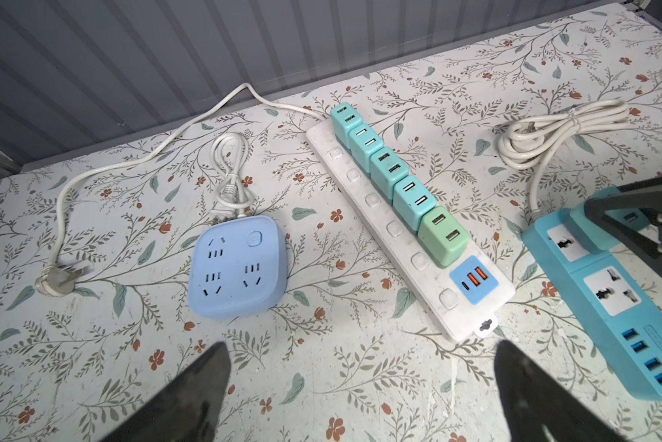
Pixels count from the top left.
If this photo were mirrored top-to-bottom, would the plug located at (593, 230) appear on the left or right of the long white power strip located at (433, 286)? Return JSON.
=> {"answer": "right"}
If the gripper were lined up over the plug located at (593, 230) but meant to reach the pale blue cube socket located at (237, 267), which way should it shift in the image, right or left? Return JSON.
=> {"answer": "left"}
If you reflected this image in a mirror held along its bottom edge, would the reflection show the pale blue cube socket located at (237, 267) to the left or right of the long white power strip located at (433, 286)? Return JSON.
=> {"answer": "left"}
